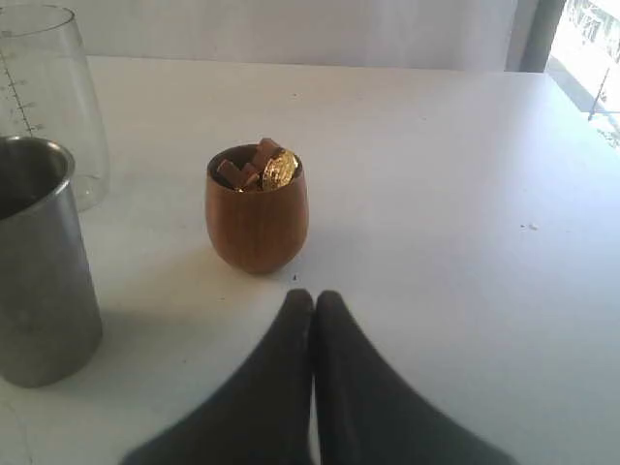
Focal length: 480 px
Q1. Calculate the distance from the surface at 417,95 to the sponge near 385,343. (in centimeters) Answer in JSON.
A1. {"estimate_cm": null}

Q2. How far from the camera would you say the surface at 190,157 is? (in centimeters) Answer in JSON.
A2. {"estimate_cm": 49.7}

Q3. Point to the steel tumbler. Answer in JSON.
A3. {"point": [39, 281]}

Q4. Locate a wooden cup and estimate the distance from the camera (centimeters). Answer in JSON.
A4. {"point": [257, 218], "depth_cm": 30.8}

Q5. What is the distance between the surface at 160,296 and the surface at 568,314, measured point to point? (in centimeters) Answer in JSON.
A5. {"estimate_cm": 27.8}

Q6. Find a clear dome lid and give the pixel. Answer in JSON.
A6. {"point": null}

